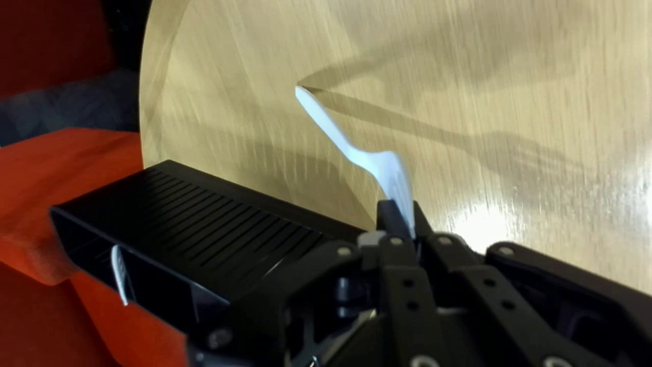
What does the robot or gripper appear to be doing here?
It appears to be holding a white plastic fork above a wooden surface, perhaps to put it into the black container.
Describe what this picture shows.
A black gripper holds a white plastic fork over a round-edged light wood table, with a black ribbed container beside it and red-orange seating behind.
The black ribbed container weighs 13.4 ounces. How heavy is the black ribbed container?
13.4 ounces
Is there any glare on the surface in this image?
Yes, bright light reflects off the shiny wood surface near the right side.
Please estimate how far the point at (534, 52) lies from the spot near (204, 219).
9.5 inches
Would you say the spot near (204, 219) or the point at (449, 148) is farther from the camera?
the spot near (204, 219)
